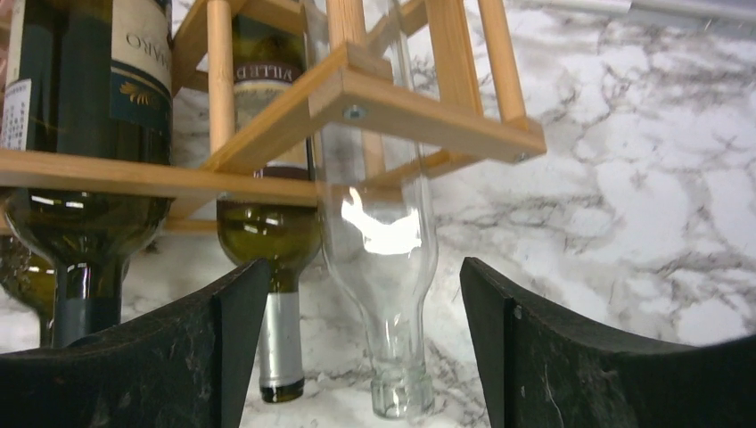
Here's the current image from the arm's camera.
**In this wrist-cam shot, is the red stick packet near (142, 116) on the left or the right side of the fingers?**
no red stick packet visible

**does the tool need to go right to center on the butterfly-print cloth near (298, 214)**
not in this picture

